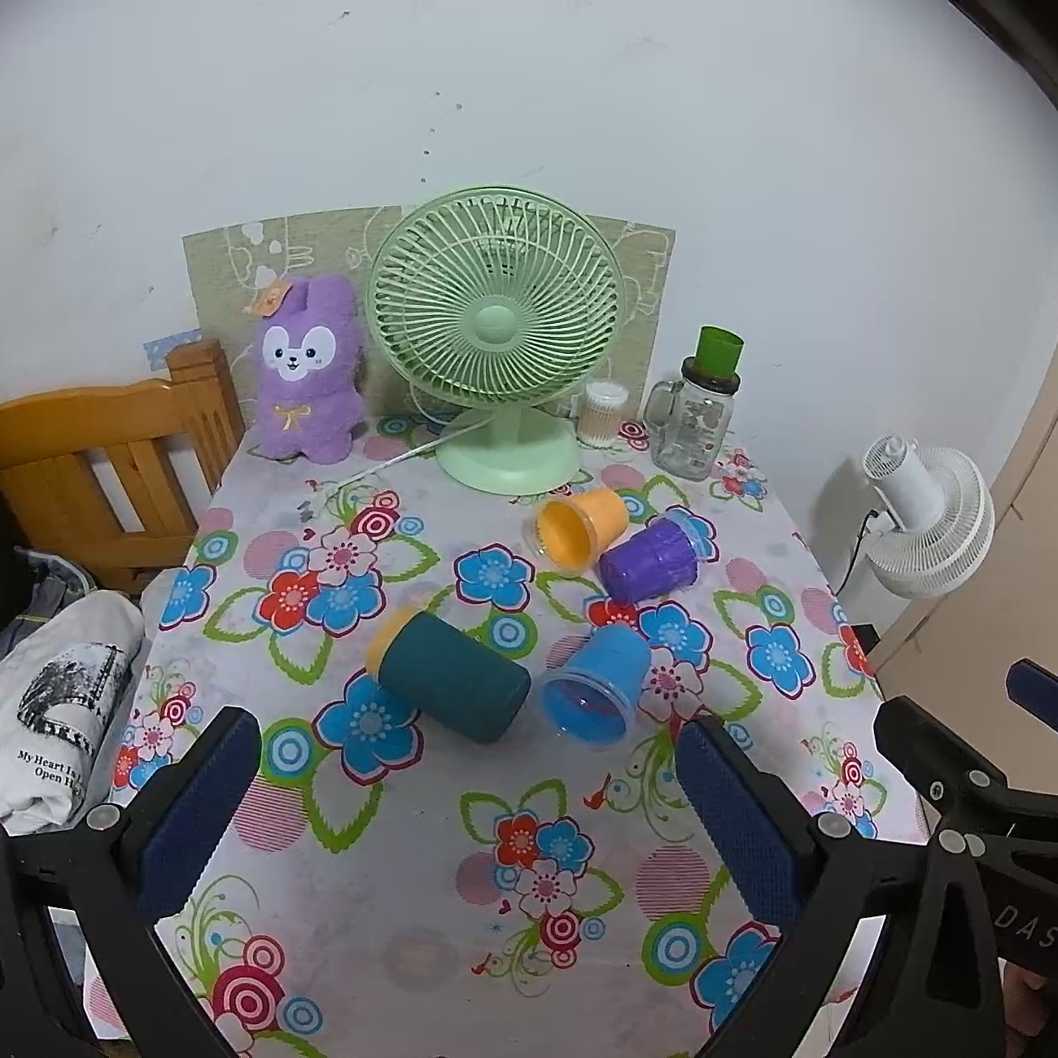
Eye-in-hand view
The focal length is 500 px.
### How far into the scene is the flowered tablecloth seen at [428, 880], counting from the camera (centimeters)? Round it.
It's about 29 cm away.

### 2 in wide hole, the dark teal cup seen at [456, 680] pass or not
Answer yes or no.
No.

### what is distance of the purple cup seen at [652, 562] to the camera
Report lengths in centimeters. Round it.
Estimated at 41 cm.

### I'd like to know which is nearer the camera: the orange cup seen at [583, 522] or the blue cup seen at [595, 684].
The blue cup.

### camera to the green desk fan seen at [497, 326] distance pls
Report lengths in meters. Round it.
I'd estimate 0.37 m.

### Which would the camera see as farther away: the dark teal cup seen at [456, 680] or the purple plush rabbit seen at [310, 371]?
It's the purple plush rabbit.

